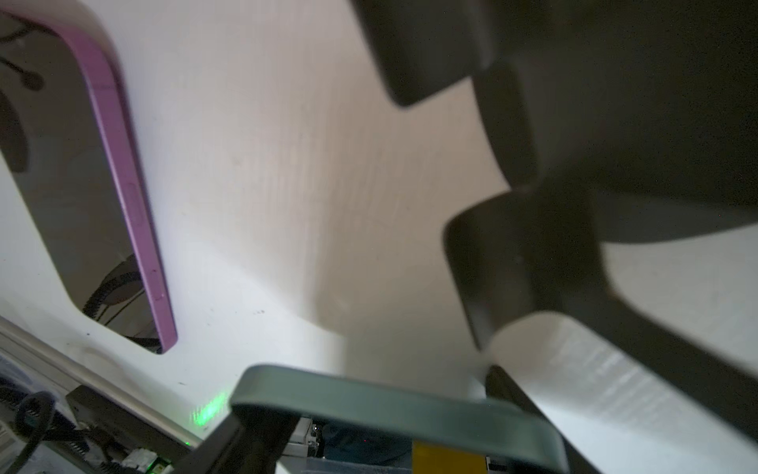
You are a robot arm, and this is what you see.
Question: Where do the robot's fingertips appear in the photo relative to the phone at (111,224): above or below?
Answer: In the photo, the robot's fingertips are below the phone at (111,224).

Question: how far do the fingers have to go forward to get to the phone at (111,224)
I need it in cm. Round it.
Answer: Approx. 4 cm.

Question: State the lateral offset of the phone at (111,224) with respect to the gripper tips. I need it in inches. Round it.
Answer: About 5 in to the left, I think.

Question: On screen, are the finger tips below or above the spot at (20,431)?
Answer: The finger tips appear above the spot at (20,431) in the picture.

